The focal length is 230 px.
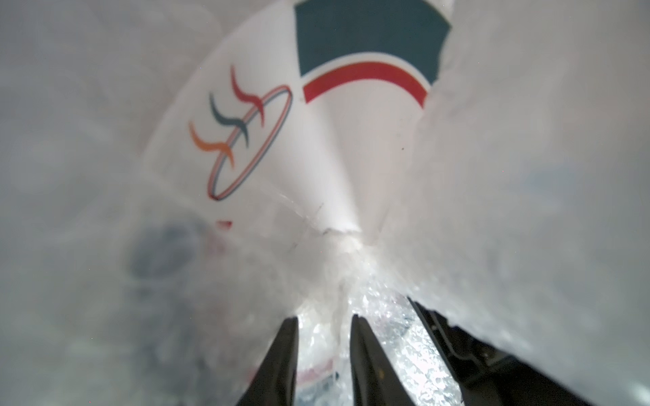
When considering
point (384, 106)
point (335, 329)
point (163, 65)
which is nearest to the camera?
point (163, 65)

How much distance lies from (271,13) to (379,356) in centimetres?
10.1

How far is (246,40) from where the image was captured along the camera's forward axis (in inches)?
2.46

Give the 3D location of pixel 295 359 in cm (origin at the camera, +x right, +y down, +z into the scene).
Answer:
(-1.0, 5.2, 7.8)

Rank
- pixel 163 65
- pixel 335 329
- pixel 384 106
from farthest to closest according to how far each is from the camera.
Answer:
pixel 335 329 > pixel 384 106 > pixel 163 65

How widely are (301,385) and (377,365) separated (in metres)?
0.07

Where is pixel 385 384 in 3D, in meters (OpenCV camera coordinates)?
(0.017, 0.047, 0.062)

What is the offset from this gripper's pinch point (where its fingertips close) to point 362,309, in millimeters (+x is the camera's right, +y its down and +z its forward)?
(23, 11, 41)

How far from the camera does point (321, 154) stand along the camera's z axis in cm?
8.8

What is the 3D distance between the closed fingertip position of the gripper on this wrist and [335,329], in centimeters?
3.2

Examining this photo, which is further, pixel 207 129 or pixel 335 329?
pixel 335 329

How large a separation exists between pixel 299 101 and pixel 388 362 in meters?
0.08

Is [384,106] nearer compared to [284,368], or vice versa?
[284,368]

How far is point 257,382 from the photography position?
0.06 meters

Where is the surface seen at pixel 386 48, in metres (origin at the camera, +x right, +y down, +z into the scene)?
(0.025, -0.055, 0.089)

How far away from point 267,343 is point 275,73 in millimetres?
99

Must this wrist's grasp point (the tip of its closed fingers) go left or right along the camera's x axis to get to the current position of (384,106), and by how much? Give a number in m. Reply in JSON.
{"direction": "right", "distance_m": 0.026}

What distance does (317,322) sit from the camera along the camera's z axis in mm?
114

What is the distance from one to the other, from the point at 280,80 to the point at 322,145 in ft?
0.09

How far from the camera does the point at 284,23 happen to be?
0.07 metres

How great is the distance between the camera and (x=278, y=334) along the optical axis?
0.267 feet

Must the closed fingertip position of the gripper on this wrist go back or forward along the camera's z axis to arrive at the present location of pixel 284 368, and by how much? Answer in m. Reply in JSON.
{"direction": "back", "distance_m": 0.028}

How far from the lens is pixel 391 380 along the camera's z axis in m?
0.06

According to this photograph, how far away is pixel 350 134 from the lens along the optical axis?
3.68 inches

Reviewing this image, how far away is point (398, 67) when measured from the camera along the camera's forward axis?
9.6 centimetres

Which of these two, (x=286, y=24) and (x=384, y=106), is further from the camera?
(x=384, y=106)
